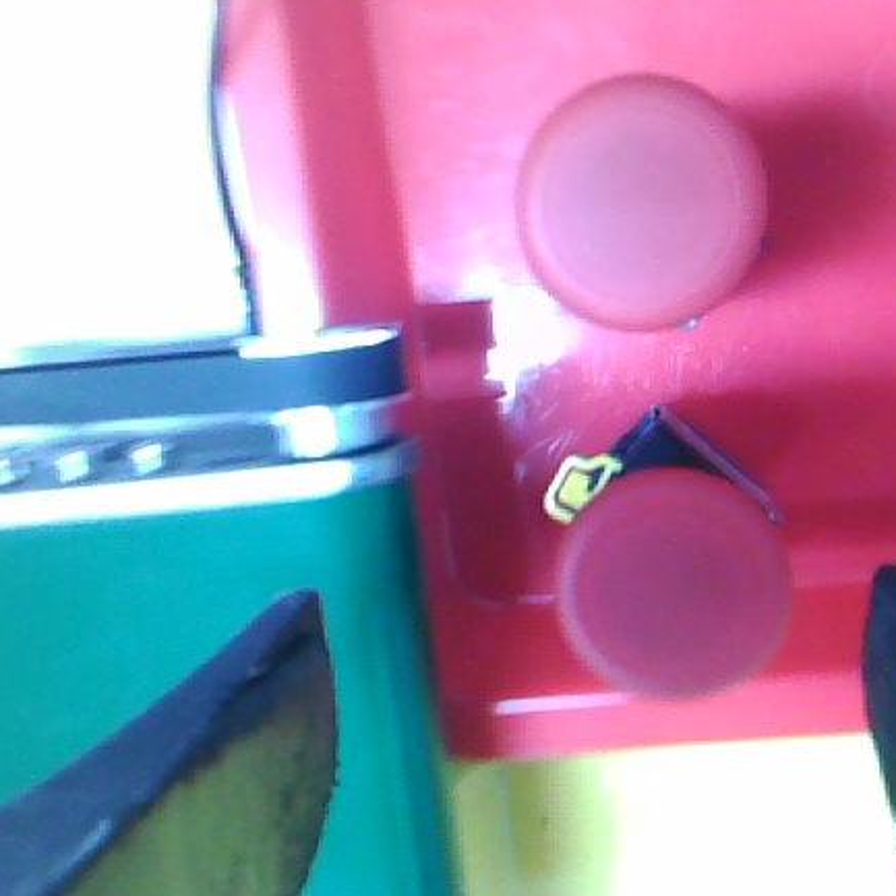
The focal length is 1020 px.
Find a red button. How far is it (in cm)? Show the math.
Position in the image: (673, 586)
Edge pixels: (559, 583), (791, 583)
Size in pixels = 791 − 559 = 232 px
Physical size ≈ 3.6 cm
Depth = focal length × physical size ÷ size in pixels = 1020 × 3.6 ÷ 232 = 15.8 cm
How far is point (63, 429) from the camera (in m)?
0.181
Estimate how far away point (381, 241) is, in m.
0.224
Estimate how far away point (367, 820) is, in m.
0.180
